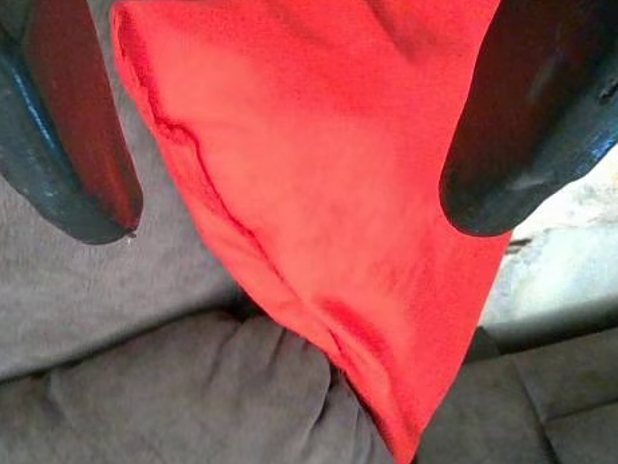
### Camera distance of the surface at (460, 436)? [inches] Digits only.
36

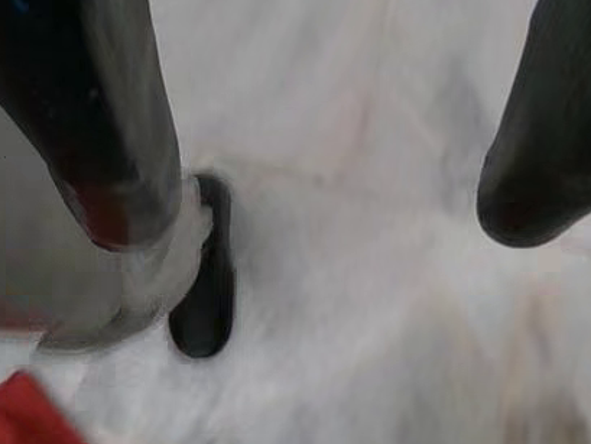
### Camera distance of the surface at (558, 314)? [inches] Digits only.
24

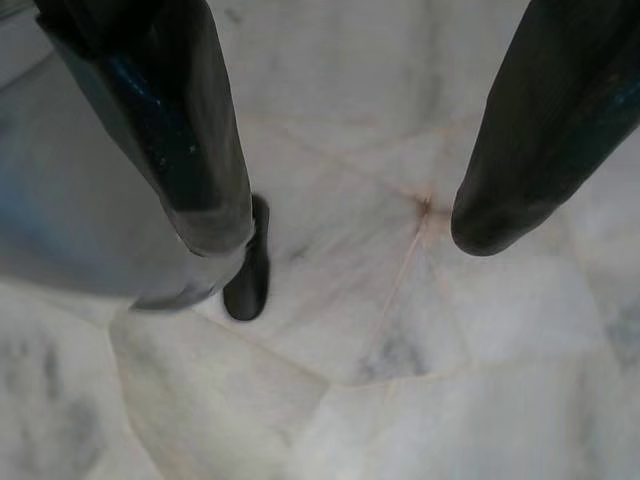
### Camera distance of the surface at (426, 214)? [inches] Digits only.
24

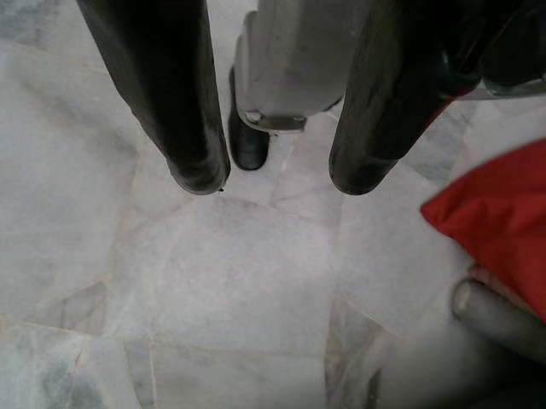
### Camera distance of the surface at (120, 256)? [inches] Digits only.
23

